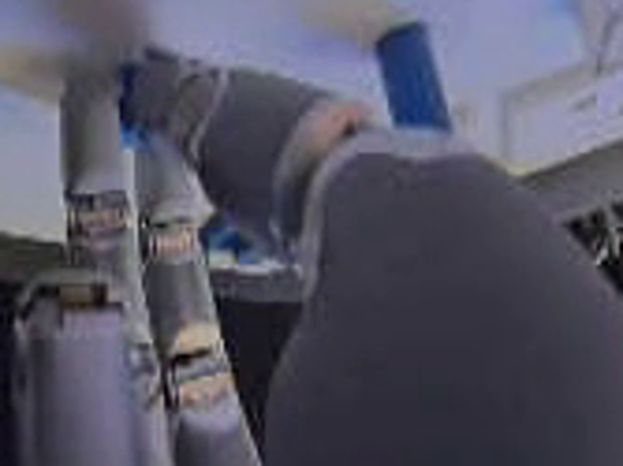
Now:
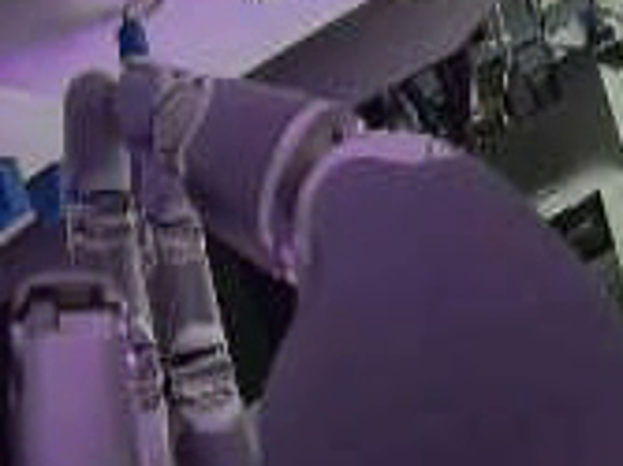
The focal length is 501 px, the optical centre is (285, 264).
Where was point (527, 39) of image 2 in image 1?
out of view
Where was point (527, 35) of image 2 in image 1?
out of view
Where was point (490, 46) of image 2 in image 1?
out of view
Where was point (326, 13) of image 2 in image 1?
out of view
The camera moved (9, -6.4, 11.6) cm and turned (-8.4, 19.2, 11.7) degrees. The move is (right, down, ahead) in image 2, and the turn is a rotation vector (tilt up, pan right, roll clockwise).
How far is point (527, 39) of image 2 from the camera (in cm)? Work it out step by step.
Match in image 1: out of view, so can't triangulate
Estimated depth ≈ 139.2 cm
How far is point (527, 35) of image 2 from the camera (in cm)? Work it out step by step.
Match in image 1: out of view, so can't triangulate
Estimated depth ≈ 138.5 cm
